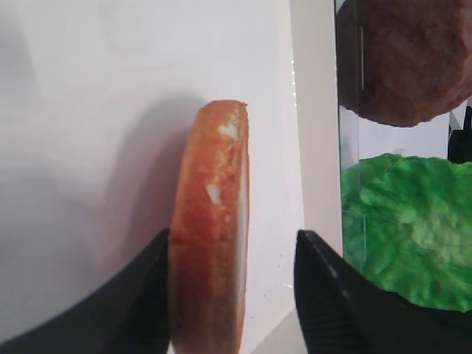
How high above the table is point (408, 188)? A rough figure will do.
It's 0.05 m up.
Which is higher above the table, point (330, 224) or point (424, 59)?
Point (424, 59) is higher.
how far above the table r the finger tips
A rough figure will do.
The tips are 0.05 m up.
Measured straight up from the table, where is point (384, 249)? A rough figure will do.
Its height is 0.04 m.
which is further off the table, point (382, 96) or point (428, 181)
Point (428, 181) is higher.
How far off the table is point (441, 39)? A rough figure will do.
Its height is 0.08 m.
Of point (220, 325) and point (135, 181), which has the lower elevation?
It's point (135, 181).
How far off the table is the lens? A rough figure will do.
The camera is at 0.12 m.
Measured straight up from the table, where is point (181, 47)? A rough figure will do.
It's 0.00 m up.
